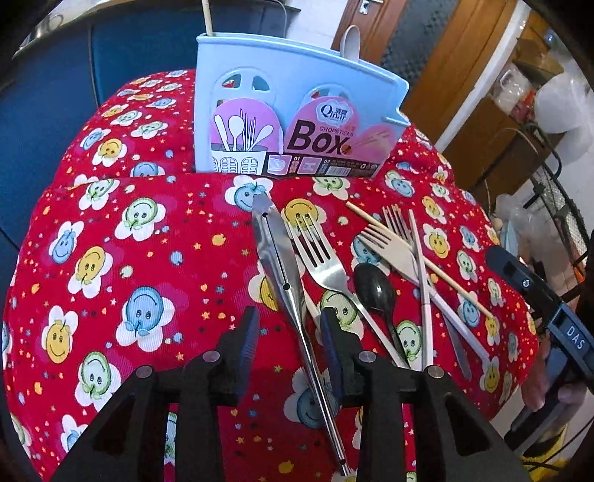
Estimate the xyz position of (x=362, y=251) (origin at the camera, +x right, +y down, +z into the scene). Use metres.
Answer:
(0.053, -0.002, 0.167)

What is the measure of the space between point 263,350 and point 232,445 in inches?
2.35

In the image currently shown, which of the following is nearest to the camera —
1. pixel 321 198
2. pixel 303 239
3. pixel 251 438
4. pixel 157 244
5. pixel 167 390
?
pixel 167 390

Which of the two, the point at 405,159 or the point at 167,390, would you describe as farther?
the point at 405,159

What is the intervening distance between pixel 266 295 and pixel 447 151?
151.9 centimetres

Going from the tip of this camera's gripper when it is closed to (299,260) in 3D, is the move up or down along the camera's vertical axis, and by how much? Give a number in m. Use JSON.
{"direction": "up", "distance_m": 0.031}

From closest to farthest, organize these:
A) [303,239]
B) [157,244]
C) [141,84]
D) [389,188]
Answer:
[157,244], [303,239], [389,188], [141,84]

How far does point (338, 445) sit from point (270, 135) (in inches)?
8.08

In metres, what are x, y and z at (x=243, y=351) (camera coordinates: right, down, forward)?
(-0.019, 0.038, 0.083)

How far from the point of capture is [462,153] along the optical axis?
3.111 feet

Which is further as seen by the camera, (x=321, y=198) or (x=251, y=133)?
(x=321, y=198)

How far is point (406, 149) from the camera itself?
278 millimetres

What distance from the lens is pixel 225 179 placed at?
6.69 inches

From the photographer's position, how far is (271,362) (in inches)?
4.57

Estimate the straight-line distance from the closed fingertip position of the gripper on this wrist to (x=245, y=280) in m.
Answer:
0.034

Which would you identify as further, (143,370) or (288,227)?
(288,227)

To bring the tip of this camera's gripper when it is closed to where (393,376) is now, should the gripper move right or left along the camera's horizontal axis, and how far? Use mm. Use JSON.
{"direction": "right", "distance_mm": 34}

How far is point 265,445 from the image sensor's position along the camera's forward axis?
9.1 cm

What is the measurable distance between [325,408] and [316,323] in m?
0.052

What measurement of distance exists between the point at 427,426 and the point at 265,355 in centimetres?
9.2

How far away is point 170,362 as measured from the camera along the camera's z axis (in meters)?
0.102

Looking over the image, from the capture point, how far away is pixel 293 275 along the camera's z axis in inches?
5.37

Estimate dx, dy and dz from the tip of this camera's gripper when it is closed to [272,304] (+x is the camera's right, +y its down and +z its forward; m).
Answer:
(-0.011, -0.005, 0.002)

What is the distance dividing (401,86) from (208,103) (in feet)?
0.613

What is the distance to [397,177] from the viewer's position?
26.4 cm

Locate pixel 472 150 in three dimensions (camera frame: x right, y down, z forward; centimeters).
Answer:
(97.7, -56.2, 85.9)

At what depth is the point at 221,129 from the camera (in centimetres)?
13.9
